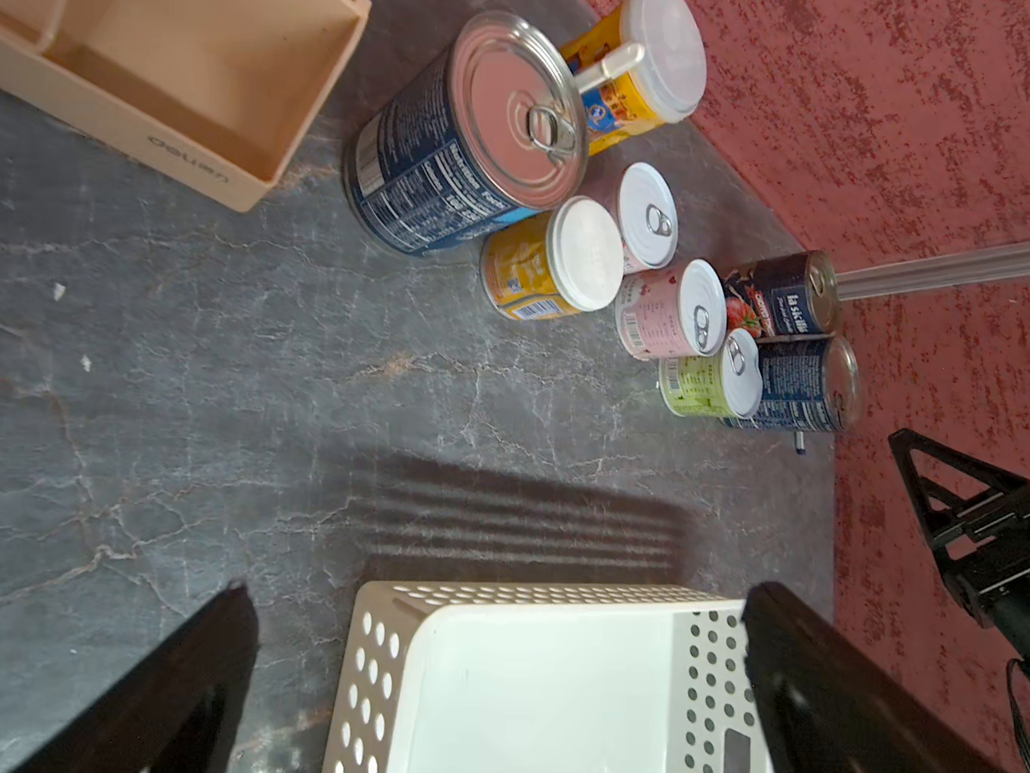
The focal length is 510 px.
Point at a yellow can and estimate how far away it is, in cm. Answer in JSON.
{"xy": [553, 261], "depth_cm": 29.9}
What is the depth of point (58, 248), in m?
0.21
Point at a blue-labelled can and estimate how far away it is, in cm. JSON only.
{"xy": [467, 157], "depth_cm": 21.6}
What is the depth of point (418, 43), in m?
0.34
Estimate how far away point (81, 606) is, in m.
0.20
